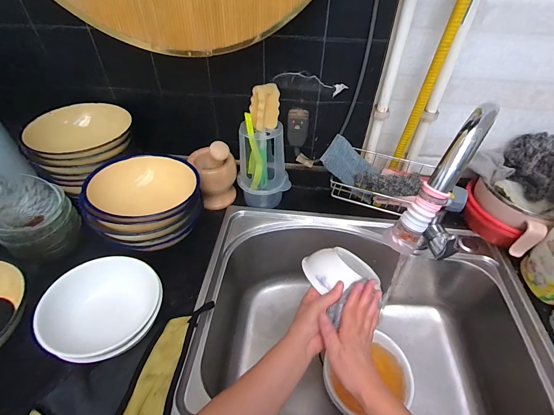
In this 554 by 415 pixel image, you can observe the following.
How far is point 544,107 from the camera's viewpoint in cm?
56.7

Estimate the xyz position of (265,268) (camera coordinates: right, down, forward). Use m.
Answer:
(-0.026, 0.142, 0.707)

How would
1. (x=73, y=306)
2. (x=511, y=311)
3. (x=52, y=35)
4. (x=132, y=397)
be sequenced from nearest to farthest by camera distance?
(x=132, y=397) < (x=73, y=306) < (x=511, y=311) < (x=52, y=35)

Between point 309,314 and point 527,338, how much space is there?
367mm

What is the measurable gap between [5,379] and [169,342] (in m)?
0.27

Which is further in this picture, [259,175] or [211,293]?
[259,175]

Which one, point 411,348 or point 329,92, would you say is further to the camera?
point 411,348

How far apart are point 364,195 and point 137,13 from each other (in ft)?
1.42

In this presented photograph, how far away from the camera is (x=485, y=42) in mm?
506

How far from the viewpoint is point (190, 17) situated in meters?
0.41

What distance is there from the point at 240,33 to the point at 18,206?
19.87 inches

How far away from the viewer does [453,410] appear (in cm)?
56.5

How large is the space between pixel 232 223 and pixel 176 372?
0.988 feet

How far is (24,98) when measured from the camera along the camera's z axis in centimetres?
60.0

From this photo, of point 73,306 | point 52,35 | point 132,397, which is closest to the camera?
point 132,397

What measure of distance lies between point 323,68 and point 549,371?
61.0 centimetres

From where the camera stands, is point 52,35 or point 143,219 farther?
point 52,35

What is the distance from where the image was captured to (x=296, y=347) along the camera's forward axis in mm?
433

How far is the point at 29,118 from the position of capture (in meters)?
0.60

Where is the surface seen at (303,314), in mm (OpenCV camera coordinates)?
(40, 161, 458)

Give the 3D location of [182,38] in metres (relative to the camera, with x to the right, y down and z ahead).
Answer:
(-0.136, -0.242, 0.433)

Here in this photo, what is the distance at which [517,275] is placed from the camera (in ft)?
1.85

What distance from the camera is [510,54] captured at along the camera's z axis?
1.691 ft
